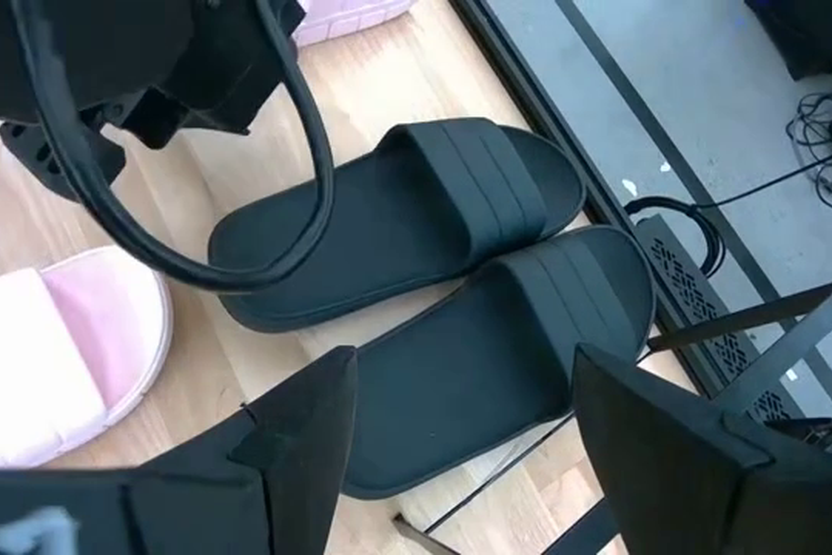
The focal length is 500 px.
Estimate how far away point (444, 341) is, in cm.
28.3
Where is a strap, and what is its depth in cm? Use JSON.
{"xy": [467, 151], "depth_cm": 29.4}
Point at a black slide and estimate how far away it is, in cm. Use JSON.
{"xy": [464, 375], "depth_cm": 28.0}
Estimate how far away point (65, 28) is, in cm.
11.3
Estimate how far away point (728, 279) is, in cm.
150.0
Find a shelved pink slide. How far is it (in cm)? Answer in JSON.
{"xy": [43, 341], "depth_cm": 25.5}
